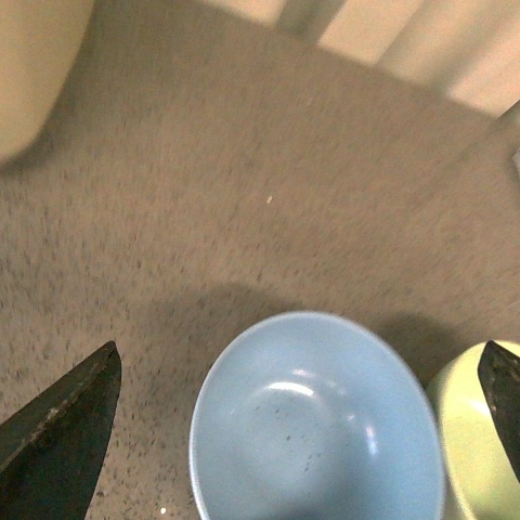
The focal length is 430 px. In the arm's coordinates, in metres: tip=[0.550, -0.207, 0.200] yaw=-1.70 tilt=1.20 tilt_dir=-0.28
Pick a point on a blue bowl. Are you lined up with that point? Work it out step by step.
Blue bowl: at (314, 428)
Spot straight below the gripper: (192, 450)
Gap right in the picture: about 0.077 m
Gap up in the picture: about 0.028 m
Picture right, in the arm's axes = (cos(yaw), sin(yaw)) = (cos(-1.70), sin(-1.70)) = (-0.129, -0.992)
Picture up, in the arm's axes = (-sin(yaw), cos(yaw)) = (0.992, -0.129)
Move = gap right * picture right + gap up * picture up = 0.077 * (-0.129, -0.992) + 0.028 * (0.992, -0.129) = (0.018, -0.080) m
Target = tip + move = (0.550, -0.207) + (0.018, -0.080) = (0.568, -0.287) m
Distance to move = sqrt(0.018^2 + (-0.080)^2) = 0.082 m
Lined up (within 0.02 m)? 0.082 >= 0.02, so no
